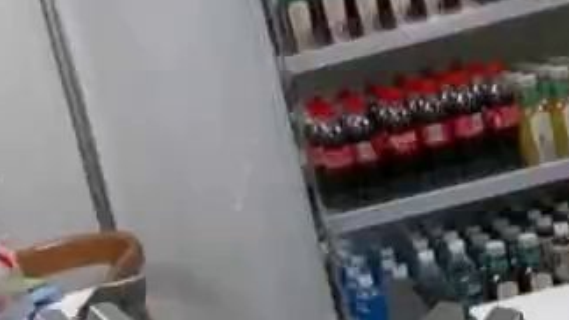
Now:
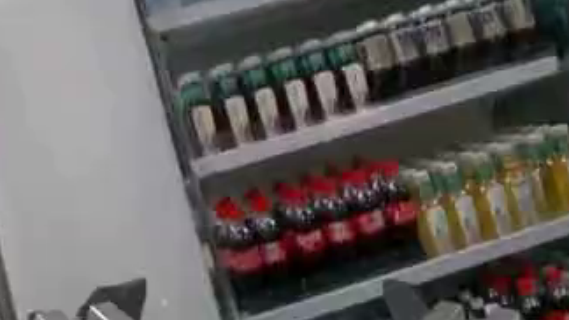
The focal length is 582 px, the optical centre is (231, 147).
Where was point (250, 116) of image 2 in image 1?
[348, 13]
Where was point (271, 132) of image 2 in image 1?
[368, 29]
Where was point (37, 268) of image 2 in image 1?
[130, 161]
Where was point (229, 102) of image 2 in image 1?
out of view
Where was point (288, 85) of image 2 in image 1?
out of view
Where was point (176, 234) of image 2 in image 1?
[263, 134]
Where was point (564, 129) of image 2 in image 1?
out of view
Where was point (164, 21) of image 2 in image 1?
out of view
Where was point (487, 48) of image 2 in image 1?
out of view
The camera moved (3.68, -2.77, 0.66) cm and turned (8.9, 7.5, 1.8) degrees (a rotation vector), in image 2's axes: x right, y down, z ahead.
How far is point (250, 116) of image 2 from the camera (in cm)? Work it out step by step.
Match in image 1: (348, 13)
Lens distortion: small
Without the rotation = (348, 13) rotated by (-8.9, -7.5, -1.8) degrees = (266, 105)
Disparity in x = 266 − 250 = 16 px
Pixels from centre = 266 − 231 = 35 px
Depth = (focal length × move right − pixels from centre × move ahead) ÷ disparity = (582 × 3.68 − 35 × 0.66) ÷ 16 = (2141.76 − 23.1) ÷ 16 = 2118.66 ÷ 16 = 132.4 cm
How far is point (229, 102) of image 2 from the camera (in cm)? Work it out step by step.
Match in image 1: out of view, so can't triangulate
Estimated depth ≈ 129.2 cm
